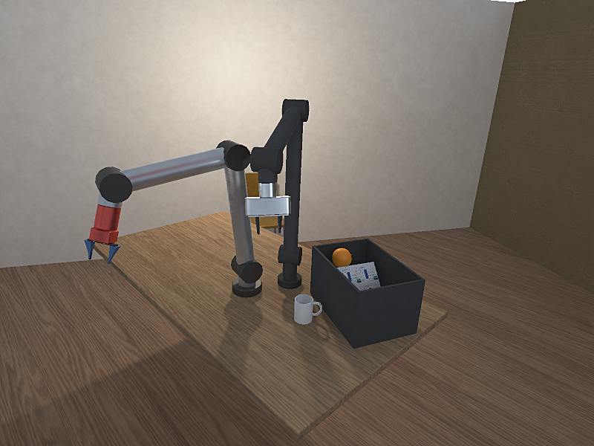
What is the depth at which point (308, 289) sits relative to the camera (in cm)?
166.1

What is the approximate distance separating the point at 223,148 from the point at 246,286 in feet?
1.892

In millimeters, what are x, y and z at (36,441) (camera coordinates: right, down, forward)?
(-1293, 1080, 1902)

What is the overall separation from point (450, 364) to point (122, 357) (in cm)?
212.5

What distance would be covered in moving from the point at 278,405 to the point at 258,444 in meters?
1.047

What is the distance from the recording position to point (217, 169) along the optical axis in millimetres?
1377

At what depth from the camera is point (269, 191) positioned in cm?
124.3

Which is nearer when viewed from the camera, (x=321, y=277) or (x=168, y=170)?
(x=168, y=170)

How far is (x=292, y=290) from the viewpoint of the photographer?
1.651 meters

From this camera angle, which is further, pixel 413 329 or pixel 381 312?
pixel 413 329

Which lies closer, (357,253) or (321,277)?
(321,277)

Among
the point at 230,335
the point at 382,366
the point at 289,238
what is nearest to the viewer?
the point at 382,366

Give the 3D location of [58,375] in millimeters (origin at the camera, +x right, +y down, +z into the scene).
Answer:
(-1438, 919, 2312)

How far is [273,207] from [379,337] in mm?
580

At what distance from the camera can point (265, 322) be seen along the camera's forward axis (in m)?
1.428

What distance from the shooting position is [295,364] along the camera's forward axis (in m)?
1.226

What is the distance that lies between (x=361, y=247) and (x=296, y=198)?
0.356 metres

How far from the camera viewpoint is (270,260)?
191.1cm

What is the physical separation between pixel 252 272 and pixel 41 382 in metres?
1.668

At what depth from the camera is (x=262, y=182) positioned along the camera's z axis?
1.238m

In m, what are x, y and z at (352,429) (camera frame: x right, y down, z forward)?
(0.291, 1.083, 2.018)

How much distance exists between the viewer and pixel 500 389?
2.305m

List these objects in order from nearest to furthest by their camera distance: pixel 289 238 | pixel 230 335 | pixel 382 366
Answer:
pixel 382 366 < pixel 230 335 < pixel 289 238
